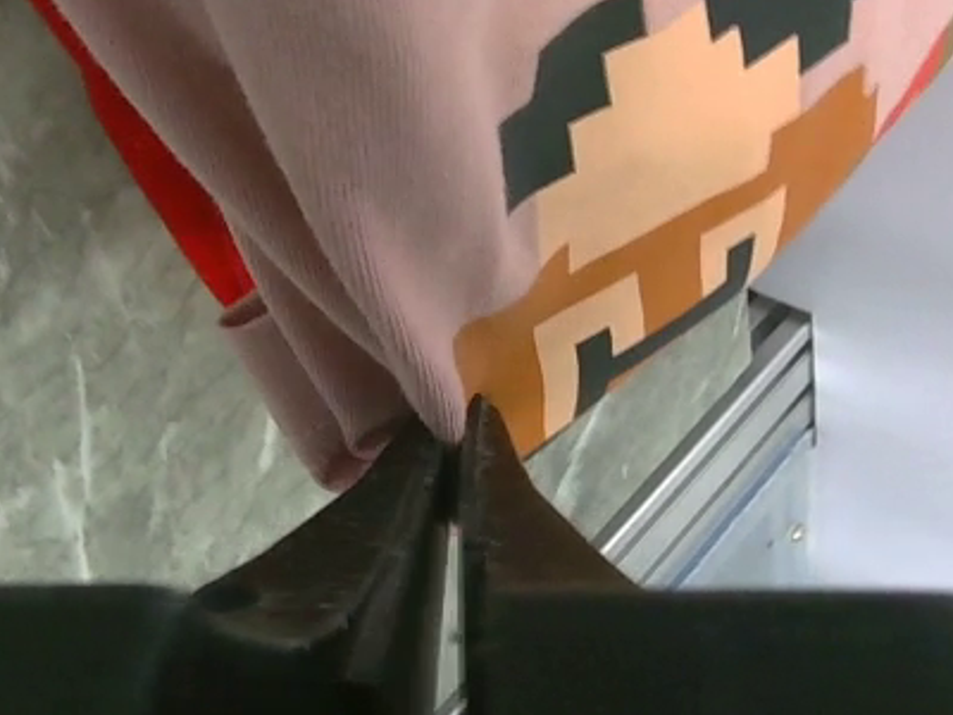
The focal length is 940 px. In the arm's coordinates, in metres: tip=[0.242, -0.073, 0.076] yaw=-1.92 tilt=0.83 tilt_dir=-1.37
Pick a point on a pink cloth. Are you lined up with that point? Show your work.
Pink cloth: pixel (515, 36)
Going straight down, the gripper lands at: (254, 298)
Error right in the picture ~ 0.002 m
Error up in the picture ~ 0.062 m
Picture right, in the arm's axes = (cos(yaw), sin(yaw)) = (cos(-1.92), sin(-1.92)) = (-0.342, -0.940)
Picture up, in the arm's axes = (-sin(yaw), cos(yaw)) = (0.940, -0.342)
Move = error right * picture right + error up * picture up = 0.002 * (-0.342, -0.940) + 0.062 * (0.940, -0.342) = (0.058, -0.023) m
Target = tip + move = (0.242, -0.073) + (0.058, -0.023) = (0.300, -0.096) m
Length of the move = sqrt(0.058**2 + (-0.023)**2) = 0.062 m
Lined up (within 0.02 m)? 0.062 >= 0.02, so no
